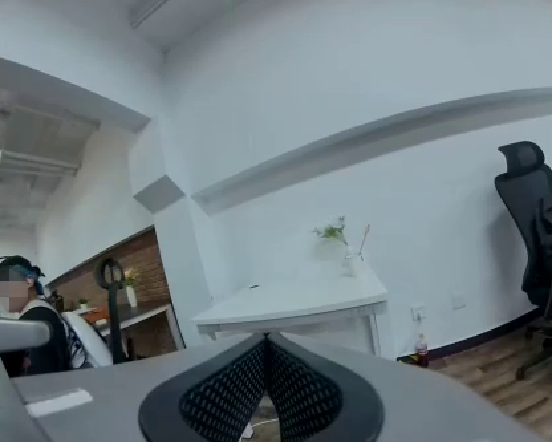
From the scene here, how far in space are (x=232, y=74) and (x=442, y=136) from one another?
143.5cm

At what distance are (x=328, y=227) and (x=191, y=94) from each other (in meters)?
1.45

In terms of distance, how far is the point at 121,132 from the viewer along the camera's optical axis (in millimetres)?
1823

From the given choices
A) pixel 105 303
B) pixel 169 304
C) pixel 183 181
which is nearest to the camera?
pixel 183 181

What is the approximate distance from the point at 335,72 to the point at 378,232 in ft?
3.23

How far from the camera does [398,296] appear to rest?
102.6 centimetres

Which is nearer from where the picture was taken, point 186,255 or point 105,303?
point 186,255

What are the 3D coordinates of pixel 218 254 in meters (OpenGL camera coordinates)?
(-0.422, -0.241, -1.413)

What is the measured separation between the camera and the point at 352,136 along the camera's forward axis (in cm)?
111.7

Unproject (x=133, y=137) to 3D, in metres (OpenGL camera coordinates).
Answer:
(-1.151, 0.705, -1.367)

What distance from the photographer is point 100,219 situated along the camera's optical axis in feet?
6.19

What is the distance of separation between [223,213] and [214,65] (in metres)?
1.18

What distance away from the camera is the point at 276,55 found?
1174 mm

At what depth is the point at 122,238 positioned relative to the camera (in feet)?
5.58

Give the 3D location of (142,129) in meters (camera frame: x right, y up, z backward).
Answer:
(-1.035, 0.740, -1.331)

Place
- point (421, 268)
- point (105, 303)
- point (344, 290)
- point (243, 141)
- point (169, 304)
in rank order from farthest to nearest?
point (105, 303), point (169, 304), point (243, 141), point (421, 268), point (344, 290)

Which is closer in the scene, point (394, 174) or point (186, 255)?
point (394, 174)

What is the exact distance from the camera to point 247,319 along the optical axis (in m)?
0.71

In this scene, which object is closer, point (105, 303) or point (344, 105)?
point (344, 105)

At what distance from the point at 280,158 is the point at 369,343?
1.27 metres

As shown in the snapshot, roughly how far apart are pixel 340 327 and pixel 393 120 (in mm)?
1262

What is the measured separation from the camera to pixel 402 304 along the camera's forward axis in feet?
3.33

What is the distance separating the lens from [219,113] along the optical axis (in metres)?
1.29
